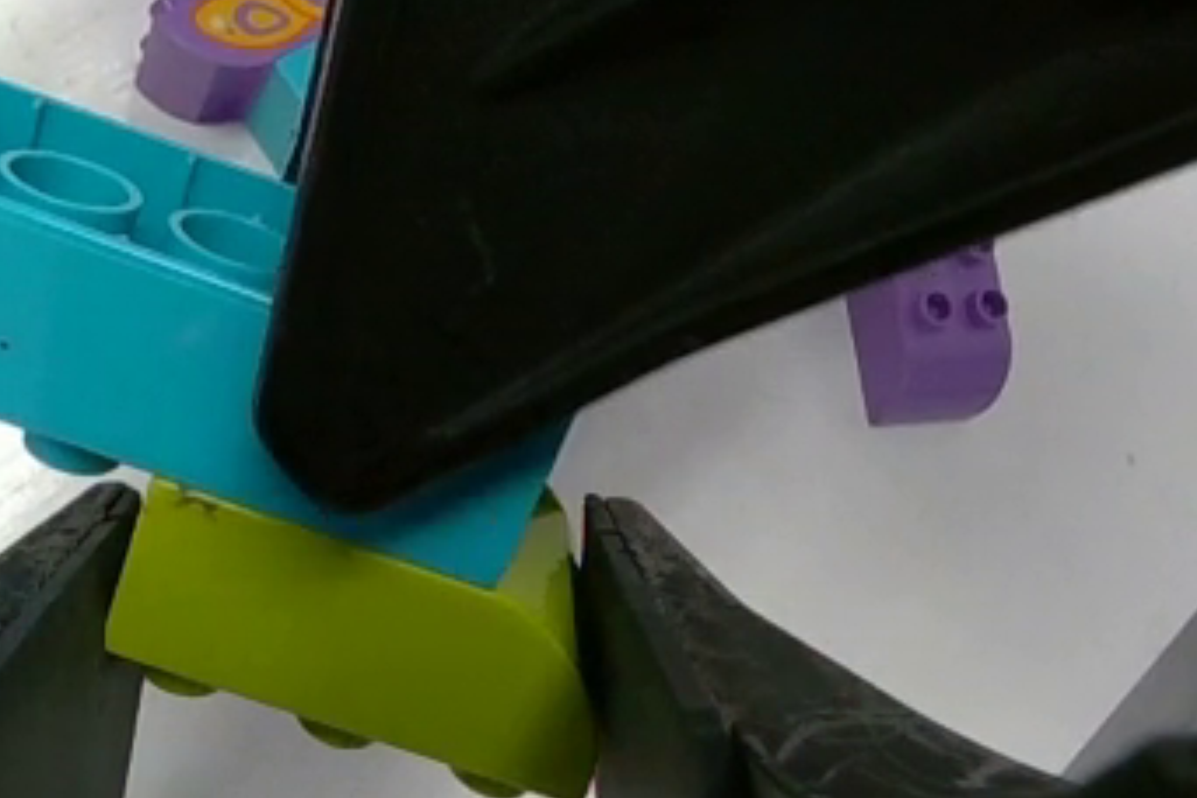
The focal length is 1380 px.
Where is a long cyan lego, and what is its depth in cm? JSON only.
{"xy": [40, 267], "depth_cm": 11.1}
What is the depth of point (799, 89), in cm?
8.9
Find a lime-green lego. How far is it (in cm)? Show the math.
Position in the image: (250, 603)
Edges: (109, 628), (574, 653)
Span in pixels = sqrt((574 - 109)^2 + (653 - 628)^2) = 466 px
Real span ≈ 4.1 cm
Depth = focal length * real span / span in pixels = 1380 * 4.1 / 466 = 12.1 cm
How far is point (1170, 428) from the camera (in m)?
0.368
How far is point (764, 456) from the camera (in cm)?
32.6
